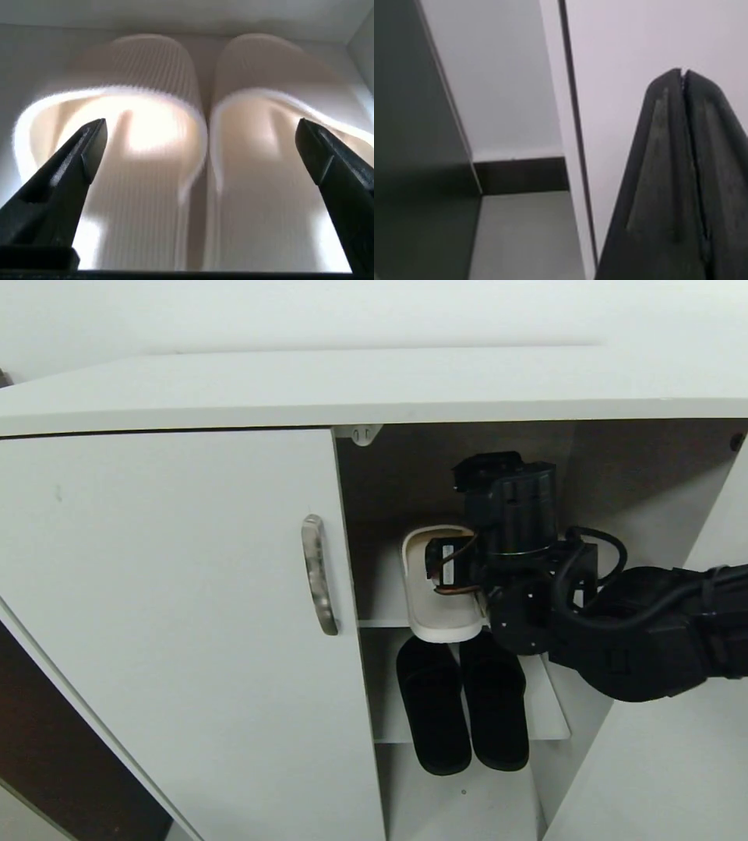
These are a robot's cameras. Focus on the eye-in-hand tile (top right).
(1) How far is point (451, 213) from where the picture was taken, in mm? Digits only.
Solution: 673
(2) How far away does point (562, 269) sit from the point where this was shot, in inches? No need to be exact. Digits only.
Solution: 28
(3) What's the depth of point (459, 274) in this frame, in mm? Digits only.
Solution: 686
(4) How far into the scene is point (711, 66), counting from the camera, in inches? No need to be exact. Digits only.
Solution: 12
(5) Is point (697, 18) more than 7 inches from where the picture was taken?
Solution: yep
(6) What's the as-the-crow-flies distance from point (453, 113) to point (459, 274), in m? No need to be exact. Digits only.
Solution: 0.21
